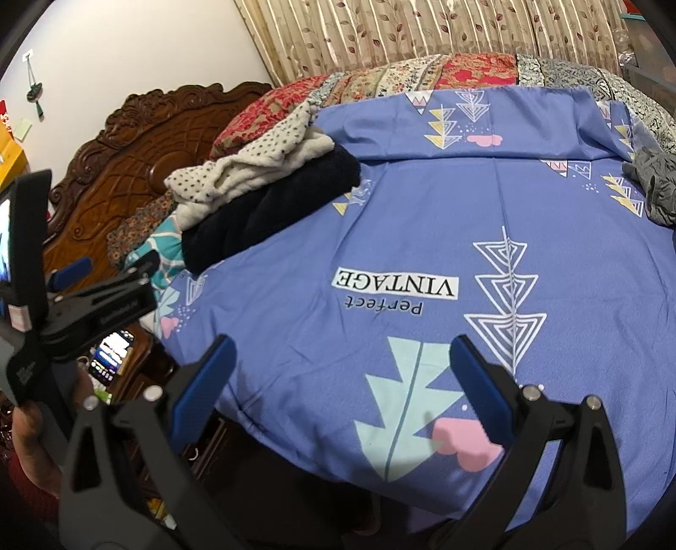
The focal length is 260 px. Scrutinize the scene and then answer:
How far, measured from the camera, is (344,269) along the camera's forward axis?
382mm

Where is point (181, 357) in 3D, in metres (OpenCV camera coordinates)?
(-0.297, 0.165, 0.398)

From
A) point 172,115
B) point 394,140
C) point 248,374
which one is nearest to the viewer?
point 248,374

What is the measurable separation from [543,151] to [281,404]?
670 mm

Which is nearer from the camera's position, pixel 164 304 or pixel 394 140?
pixel 164 304

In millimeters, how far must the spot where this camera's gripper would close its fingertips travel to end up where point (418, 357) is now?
159

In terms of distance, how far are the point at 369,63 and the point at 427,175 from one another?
102.8 cm

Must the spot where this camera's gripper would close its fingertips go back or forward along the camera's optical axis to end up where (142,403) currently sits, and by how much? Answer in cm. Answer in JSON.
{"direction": "back", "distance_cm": 7.3}

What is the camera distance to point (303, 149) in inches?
20.98

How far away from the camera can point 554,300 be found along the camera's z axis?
0.223 meters

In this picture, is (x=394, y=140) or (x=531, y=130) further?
(x=394, y=140)

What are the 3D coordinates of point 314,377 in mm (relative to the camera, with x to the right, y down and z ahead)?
(-30, 120, 271)

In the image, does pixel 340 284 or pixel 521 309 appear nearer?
pixel 521 309

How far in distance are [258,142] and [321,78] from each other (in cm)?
56.0

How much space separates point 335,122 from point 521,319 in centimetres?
71.6

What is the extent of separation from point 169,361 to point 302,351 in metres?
0.466

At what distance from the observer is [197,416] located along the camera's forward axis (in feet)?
0.230

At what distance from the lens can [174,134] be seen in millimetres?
833

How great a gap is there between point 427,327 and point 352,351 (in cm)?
8.9

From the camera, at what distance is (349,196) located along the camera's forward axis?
22.04 inches

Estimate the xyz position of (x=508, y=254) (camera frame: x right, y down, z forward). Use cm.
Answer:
(21.9, -1.9, 29.4)

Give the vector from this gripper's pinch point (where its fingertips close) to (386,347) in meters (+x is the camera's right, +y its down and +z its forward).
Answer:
(0.048, 0.051, 0.146)

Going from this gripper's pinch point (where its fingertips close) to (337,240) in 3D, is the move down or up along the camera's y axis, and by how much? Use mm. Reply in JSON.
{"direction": "up", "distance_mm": 84}

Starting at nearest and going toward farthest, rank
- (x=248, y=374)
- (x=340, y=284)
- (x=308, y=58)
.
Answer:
(x=248, y=374) → (x=340, y=284) → (x=308, y=58)

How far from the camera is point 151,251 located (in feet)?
0.560

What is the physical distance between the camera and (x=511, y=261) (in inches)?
11.36

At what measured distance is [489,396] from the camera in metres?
0.072
